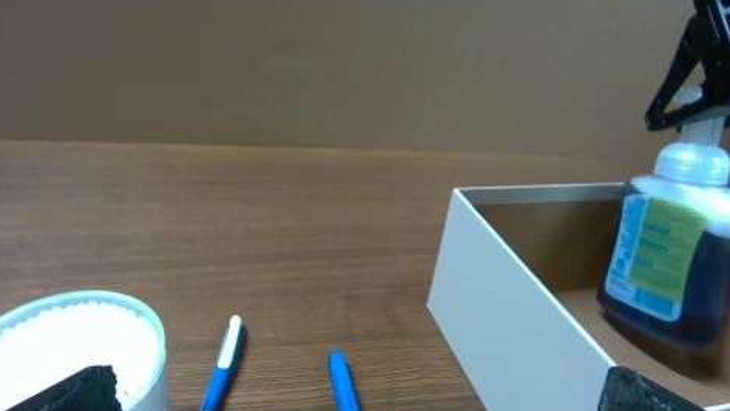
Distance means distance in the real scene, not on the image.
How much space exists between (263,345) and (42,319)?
0.139 metres

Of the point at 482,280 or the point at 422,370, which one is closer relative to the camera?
the point at 482,280

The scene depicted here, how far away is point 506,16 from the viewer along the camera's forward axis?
1.934 feet

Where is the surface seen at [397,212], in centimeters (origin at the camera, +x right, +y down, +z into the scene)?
(3.3, 0.7, 51.0)

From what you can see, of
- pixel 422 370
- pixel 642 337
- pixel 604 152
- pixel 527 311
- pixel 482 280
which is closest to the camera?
pixel 527 311

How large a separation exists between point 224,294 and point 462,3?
1.365ft

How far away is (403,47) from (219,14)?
20.6cm

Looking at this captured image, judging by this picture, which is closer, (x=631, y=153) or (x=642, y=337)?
(x=642, y=337)

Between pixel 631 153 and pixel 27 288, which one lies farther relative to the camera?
pixel 631 153

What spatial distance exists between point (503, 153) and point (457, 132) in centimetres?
7.6

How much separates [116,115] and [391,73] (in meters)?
0.317

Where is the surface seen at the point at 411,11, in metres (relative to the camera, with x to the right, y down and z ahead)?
(0.052, -0.218, 0.566)

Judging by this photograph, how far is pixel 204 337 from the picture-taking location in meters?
0.332

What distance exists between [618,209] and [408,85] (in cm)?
30.2

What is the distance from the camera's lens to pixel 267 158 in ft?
1.922

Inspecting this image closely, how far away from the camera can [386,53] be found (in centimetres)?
58.5

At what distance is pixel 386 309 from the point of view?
37.7cm

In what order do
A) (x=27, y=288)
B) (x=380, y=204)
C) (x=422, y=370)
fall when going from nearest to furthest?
1. (x=422, y=370)
2. (x=27, y=288)
3. (x=380, y=204)

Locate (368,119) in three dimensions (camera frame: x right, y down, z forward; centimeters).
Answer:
(0.4, -10.6, 62.3)

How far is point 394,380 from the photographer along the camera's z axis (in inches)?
12.49

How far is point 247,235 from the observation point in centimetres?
44.3

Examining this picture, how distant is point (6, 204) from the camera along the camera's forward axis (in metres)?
0.441

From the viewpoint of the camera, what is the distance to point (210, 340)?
33.0 cm
